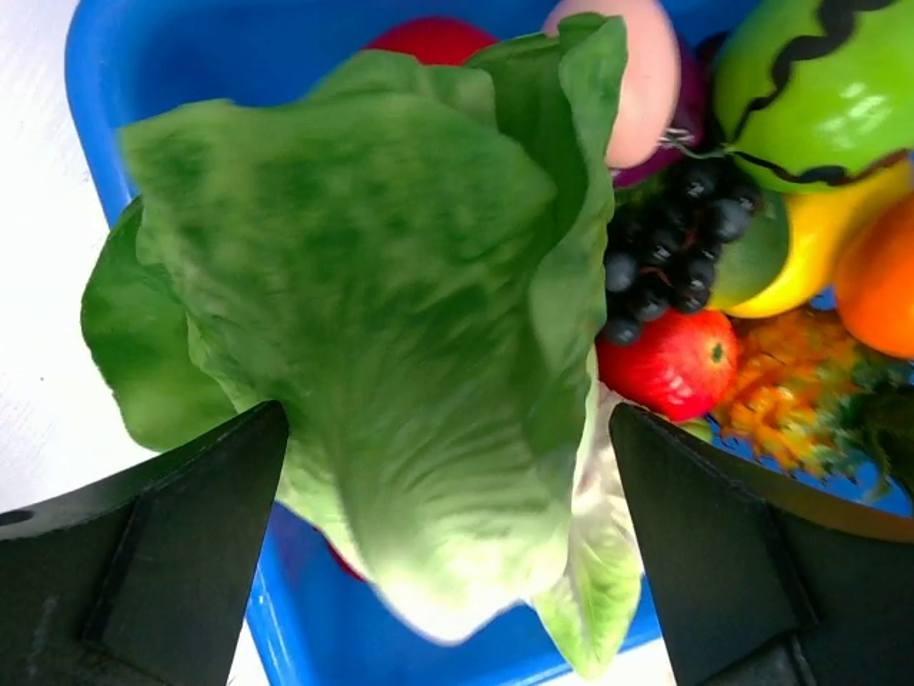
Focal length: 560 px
For the lettuce at pixel column 387, row 286, what's the left/right correction for the gripper, in m? -> 0.014 m left
Along the tool's pointing axis, how far past the tip is the lettuce at pixel column 387, row 286, in m? -> approx. 0.007 m
